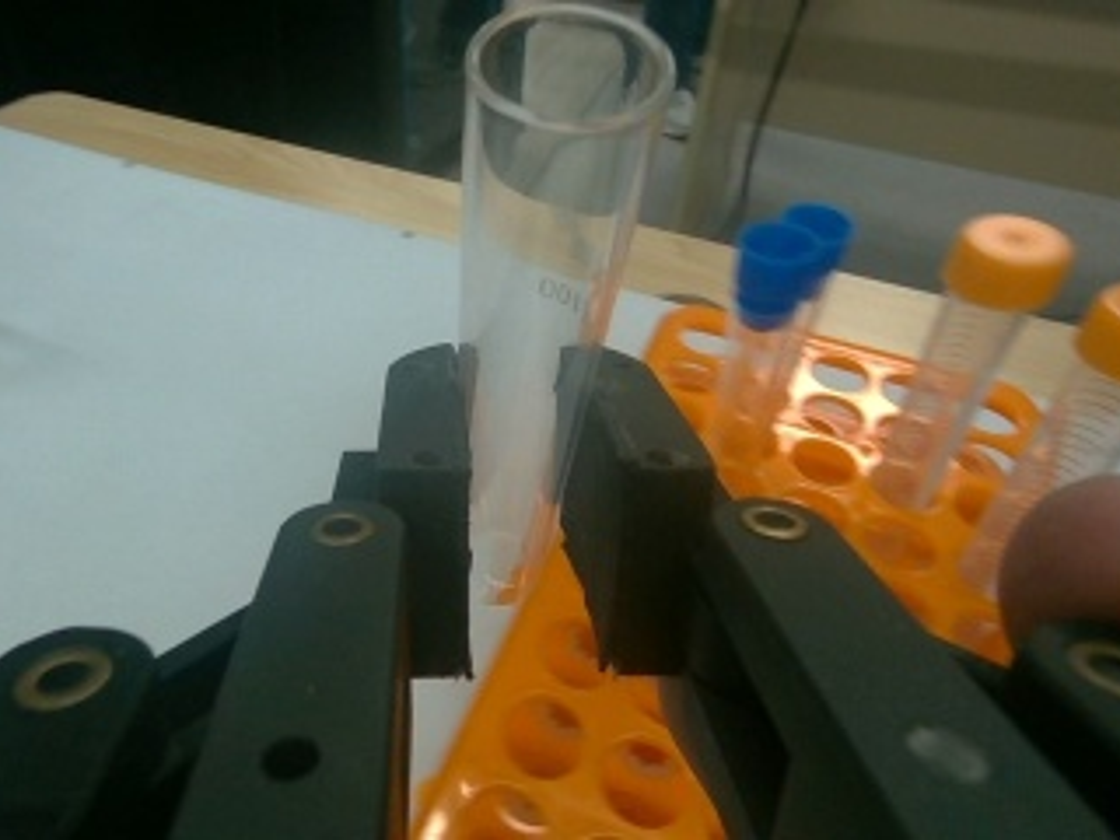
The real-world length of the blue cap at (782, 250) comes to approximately 2.2 centimetres.
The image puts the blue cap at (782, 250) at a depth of 16.3 centimetres.
